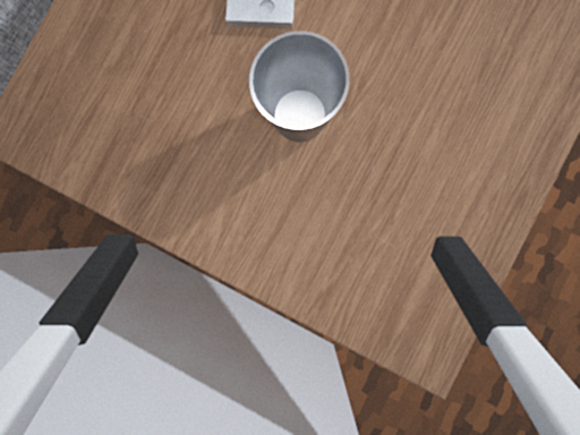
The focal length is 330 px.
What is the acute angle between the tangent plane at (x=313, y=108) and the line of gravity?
approximately 90 deg
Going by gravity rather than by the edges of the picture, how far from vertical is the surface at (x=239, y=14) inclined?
approximately 89 deg
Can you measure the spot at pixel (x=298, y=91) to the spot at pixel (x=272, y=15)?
approximately 0.09 meters
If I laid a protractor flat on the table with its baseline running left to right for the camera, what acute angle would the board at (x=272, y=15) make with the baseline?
approximately 86 deg
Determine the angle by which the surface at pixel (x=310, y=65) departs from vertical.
approximately 9 deg
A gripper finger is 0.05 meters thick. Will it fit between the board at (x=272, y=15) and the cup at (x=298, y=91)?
yep
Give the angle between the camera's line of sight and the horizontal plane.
approximately 87 deg
